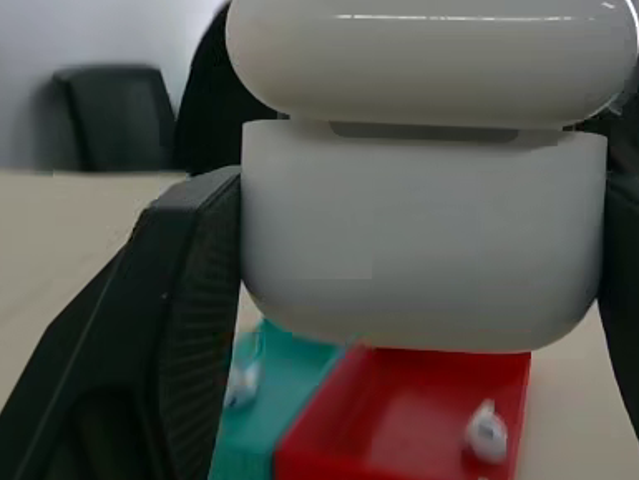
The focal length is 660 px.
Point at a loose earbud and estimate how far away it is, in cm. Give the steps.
Position in the image: (487, 426)
Edges: (465, 432), (507, 432)
Span in the image = 507 - 465 = 42 px
Actual span ≈ 1.7 cm
Distance = focal length × actual span / span in the image = 660 × 1.7 / 42 = 26.7 cm
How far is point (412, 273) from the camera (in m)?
0.086
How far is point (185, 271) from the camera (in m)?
0.070
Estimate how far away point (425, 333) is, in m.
0.087
